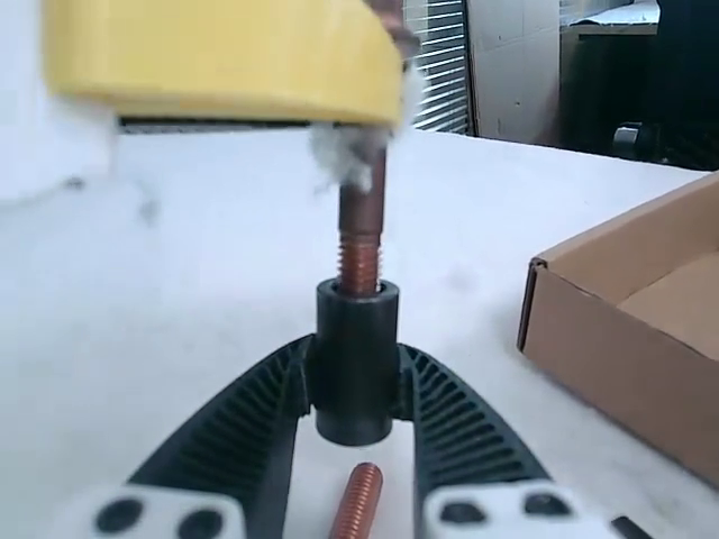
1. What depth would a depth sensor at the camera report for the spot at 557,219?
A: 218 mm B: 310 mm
B
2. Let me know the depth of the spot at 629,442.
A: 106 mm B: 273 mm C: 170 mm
C
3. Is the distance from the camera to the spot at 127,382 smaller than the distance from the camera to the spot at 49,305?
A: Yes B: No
A
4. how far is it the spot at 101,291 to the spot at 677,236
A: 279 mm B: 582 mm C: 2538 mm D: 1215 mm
A
